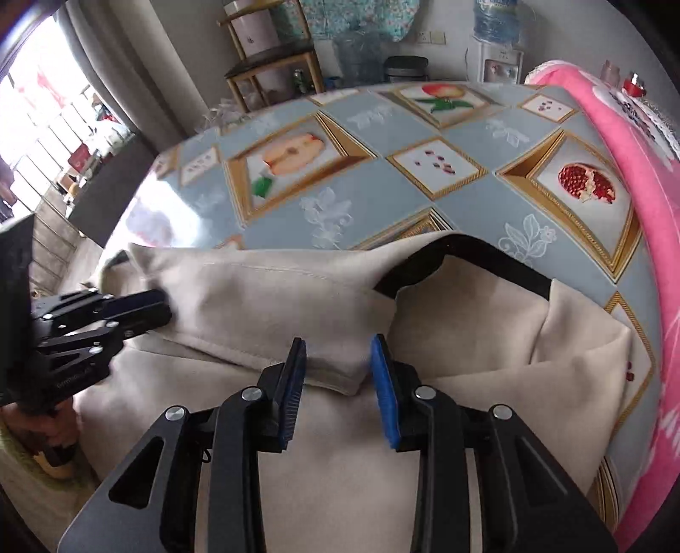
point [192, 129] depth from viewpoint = 124.3 centimetres
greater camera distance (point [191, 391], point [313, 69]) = point [313, 69]
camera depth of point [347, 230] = 18.4 centimetres
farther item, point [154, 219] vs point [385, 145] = point [154, 219]
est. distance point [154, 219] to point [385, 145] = 28.5 centimetres
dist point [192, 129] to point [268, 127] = 146.2 centimetres
